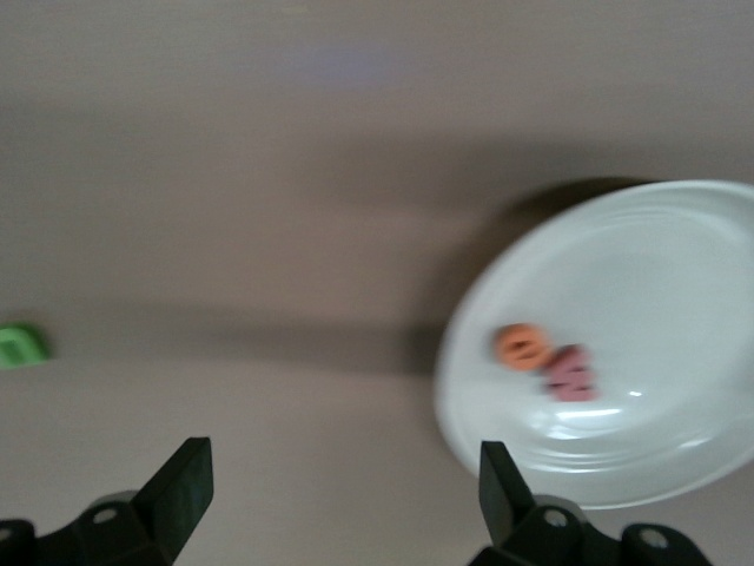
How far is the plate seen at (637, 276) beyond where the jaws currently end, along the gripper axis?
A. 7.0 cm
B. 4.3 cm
A
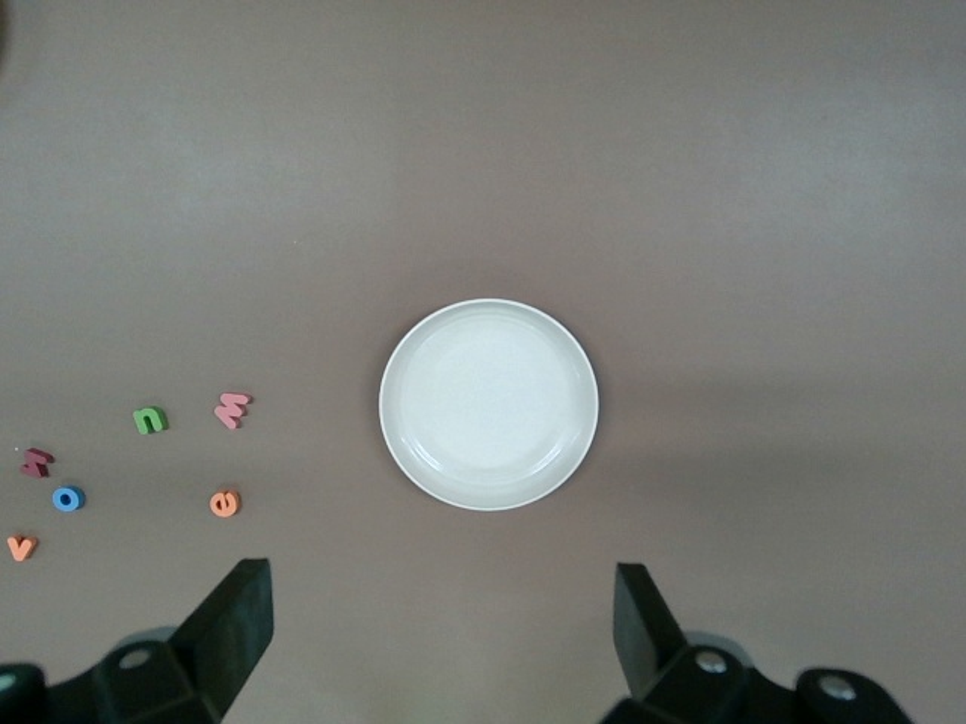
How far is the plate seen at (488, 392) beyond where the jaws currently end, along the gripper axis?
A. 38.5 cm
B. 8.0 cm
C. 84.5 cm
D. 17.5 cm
A
